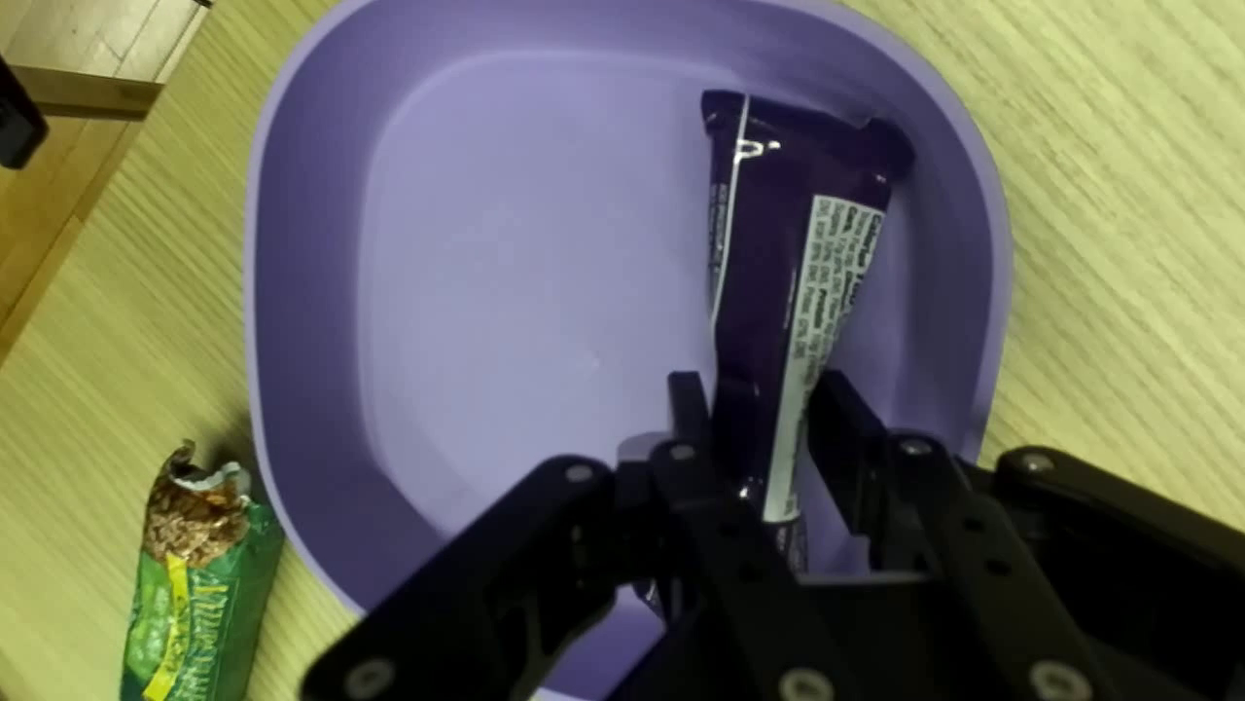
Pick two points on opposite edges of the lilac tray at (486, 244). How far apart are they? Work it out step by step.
Physical size ≈ 18.5 cm
Edges: (245, 305), (1007, 305)
Size in the image = 1007 - 245 = 762 px
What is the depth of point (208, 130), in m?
0.217
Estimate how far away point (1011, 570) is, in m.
0.086
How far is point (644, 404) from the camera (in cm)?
20.0
